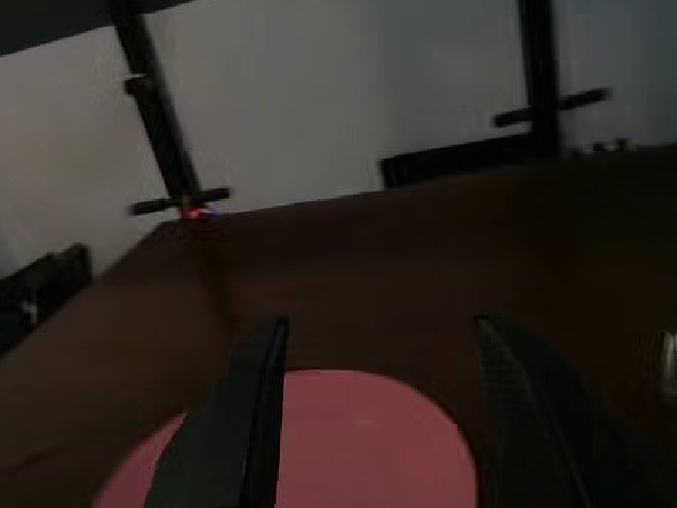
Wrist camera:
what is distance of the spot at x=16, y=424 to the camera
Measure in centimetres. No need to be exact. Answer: 45 cm
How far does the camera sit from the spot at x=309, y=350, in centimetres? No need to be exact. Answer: 43 cm
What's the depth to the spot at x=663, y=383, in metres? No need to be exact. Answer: 0.32 m
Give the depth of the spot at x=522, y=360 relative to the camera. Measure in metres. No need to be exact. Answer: 0.09 m
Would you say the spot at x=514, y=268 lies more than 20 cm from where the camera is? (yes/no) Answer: yes
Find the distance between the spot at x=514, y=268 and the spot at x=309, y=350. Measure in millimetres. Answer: 188 mm
